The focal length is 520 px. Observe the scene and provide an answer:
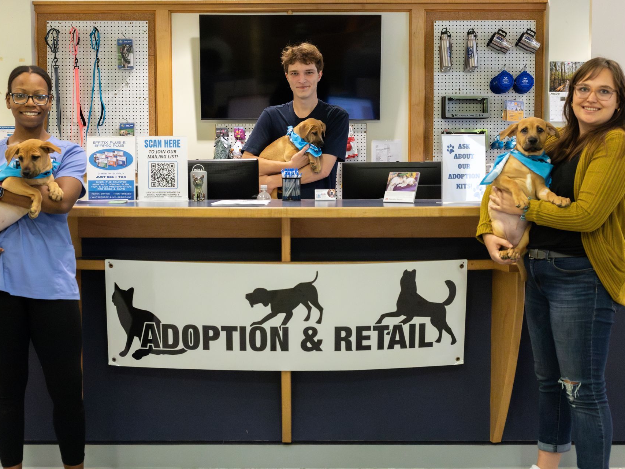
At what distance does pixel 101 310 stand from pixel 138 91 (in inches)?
116

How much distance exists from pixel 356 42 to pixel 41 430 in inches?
148

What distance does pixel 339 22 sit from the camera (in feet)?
14.9

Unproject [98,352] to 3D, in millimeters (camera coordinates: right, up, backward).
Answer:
(-857, -472, -2082)

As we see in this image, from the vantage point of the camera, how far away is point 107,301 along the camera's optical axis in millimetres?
2001

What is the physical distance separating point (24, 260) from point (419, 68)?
148 inches

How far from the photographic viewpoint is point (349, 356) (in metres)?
2.00

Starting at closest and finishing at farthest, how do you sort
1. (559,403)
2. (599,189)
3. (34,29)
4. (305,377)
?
1. (599,189)
2. (559,403)
3. (305,377)
4. (34,29)

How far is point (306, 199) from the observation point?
3041 mm

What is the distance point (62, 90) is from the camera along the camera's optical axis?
177 inches

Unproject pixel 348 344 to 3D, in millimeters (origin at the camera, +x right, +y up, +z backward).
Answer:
(134, -418, -1992)

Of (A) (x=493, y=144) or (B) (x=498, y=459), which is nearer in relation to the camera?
(B) (x=498, y=459)

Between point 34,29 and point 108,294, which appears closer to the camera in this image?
point 108,294

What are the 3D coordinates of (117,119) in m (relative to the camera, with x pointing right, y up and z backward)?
(-1.69, 1.00, -4.50)

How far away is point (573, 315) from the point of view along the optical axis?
5.12 ft

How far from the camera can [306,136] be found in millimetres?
3055

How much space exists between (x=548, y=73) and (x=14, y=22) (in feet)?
14.7

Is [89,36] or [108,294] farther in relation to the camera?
[89,36]

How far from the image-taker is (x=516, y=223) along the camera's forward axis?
1.69 m

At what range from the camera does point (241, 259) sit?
6.79 ft

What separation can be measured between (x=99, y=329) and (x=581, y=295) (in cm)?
174

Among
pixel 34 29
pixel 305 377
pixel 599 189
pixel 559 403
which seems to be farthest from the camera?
pixel 34 29

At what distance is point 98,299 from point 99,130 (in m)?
2.85
